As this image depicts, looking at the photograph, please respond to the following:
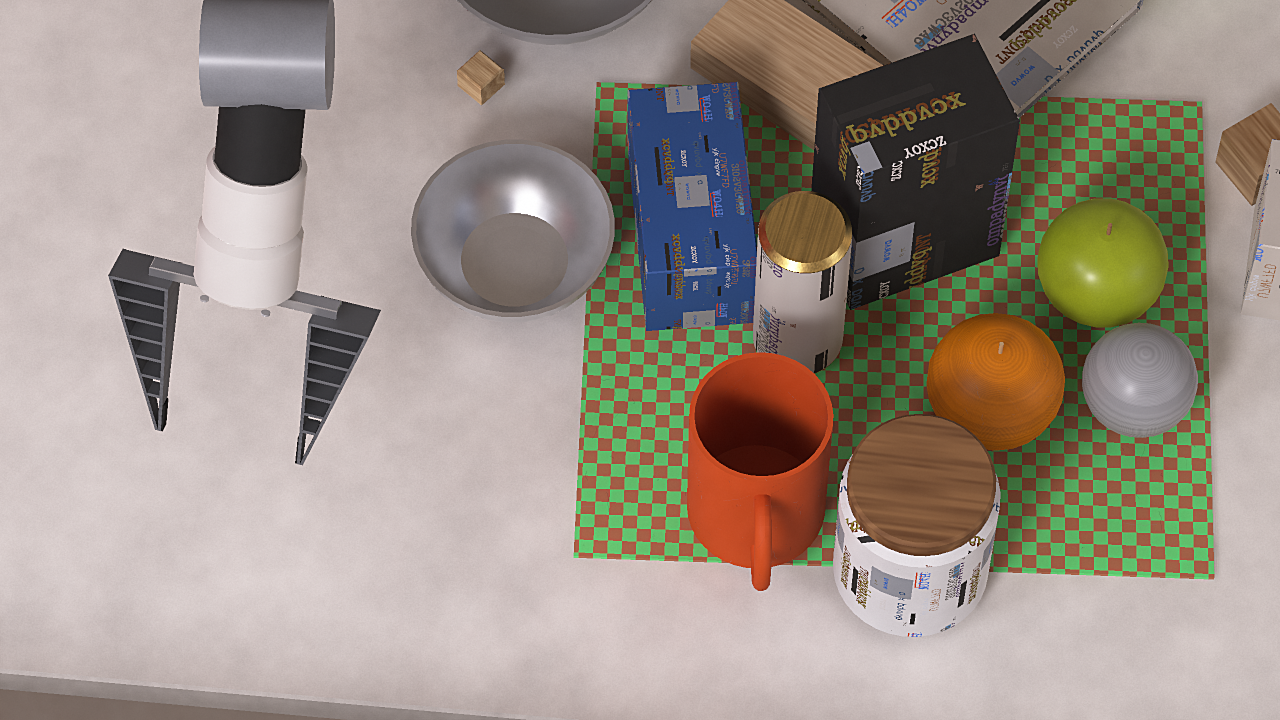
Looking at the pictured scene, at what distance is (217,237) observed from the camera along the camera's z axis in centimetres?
232.9

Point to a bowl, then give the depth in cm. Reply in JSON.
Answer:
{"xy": [513, 230], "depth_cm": 263.2}

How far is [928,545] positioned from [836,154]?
24.5 centimetres

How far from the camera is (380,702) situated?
8.194ft

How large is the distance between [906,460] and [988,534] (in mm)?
61

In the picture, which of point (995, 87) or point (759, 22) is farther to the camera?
point (759, 22)

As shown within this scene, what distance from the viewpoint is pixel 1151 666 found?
2.508 meters

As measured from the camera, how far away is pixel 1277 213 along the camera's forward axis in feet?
8.359

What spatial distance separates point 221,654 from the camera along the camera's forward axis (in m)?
2.511

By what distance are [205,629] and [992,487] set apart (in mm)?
459

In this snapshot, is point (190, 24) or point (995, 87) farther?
point (190, 24)

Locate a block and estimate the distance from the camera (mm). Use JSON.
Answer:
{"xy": [480, 77], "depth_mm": 2666}

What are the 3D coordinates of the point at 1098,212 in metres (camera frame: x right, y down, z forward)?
(0.267, -0.086, 2.565)

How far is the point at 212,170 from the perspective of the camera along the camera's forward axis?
2314 millimetres

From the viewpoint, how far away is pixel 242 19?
225.6cm

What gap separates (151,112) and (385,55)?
0.147 metres

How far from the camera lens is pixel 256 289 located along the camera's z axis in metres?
2.343

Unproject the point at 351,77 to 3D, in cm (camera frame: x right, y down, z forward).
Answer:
(-17.6, -17.2, 268.9)
